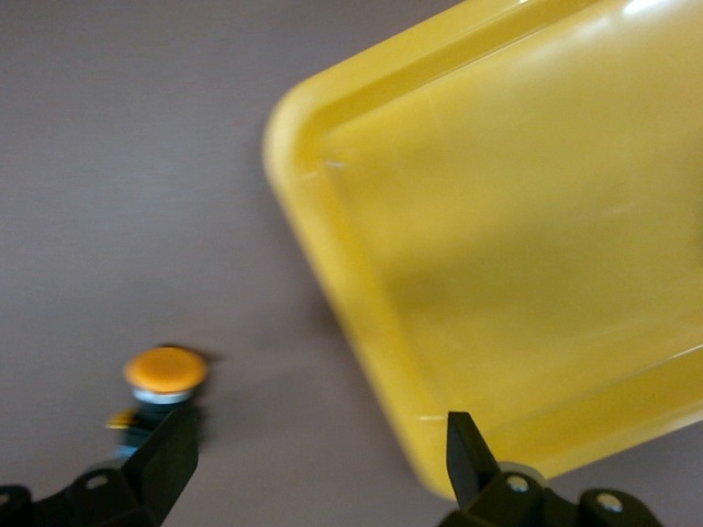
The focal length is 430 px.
hand-frame displacement to the yellow tray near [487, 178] ... 0.086 metres right, then 0.099 metres up, then 0.085 metres forward.
end effector advance needed to reach the yellow cap near [165, 370] ... 0.076 metres.
TCP lateral offset to the yellow cap near [165, 370] ... 0.096 metres left.
